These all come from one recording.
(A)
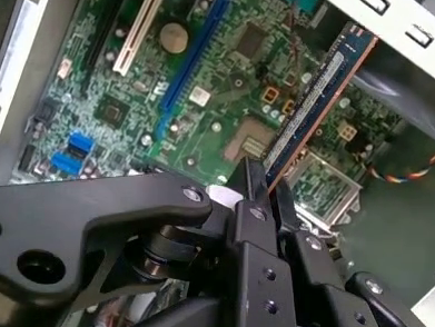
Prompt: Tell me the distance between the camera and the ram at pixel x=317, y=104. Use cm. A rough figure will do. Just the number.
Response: 14

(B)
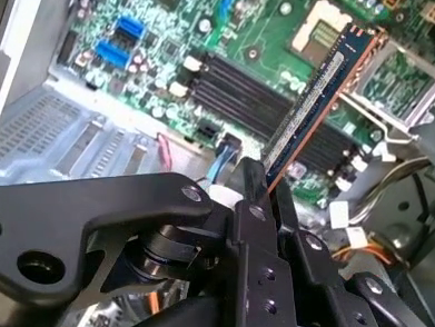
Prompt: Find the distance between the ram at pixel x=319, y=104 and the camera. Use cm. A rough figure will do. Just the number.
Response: 14

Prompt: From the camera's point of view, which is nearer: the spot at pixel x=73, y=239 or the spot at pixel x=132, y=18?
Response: spot at pixel x=73, y=239

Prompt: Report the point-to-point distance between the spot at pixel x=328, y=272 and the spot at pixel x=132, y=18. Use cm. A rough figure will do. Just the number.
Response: 25

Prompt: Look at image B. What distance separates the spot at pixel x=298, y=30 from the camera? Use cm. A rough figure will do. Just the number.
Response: 32

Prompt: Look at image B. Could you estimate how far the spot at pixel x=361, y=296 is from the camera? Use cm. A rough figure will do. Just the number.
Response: 11

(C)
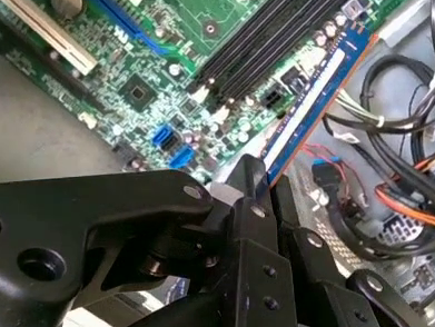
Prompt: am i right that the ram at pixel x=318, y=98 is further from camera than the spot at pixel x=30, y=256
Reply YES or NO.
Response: YES.

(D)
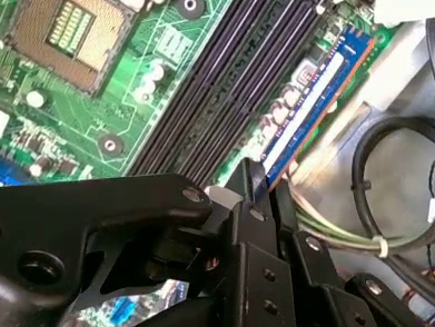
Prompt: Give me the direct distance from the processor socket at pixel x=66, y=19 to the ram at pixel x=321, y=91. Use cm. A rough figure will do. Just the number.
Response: 11

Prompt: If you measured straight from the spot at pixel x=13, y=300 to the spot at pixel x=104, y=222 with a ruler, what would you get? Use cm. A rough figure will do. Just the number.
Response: 3

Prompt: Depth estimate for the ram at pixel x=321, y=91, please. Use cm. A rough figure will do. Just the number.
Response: 20

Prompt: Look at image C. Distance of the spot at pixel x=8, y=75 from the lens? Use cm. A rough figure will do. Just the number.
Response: 32

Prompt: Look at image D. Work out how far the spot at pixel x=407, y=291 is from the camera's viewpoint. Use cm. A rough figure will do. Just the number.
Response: 25

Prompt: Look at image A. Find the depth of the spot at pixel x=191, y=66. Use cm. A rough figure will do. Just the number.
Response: 32

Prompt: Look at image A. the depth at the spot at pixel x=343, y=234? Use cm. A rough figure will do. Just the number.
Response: 35

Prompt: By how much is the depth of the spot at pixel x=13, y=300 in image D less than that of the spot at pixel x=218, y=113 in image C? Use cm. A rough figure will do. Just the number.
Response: 26

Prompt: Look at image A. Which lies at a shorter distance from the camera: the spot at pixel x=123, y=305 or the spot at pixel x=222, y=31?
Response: spot at pixel x=222, y=31

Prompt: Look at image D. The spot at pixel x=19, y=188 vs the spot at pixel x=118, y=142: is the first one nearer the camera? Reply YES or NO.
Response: YES.

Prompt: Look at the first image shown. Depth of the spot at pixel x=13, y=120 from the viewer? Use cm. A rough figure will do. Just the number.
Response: 31

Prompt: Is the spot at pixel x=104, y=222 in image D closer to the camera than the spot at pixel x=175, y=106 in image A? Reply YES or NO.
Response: YES.

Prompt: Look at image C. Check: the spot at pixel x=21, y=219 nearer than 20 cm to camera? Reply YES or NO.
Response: YES.

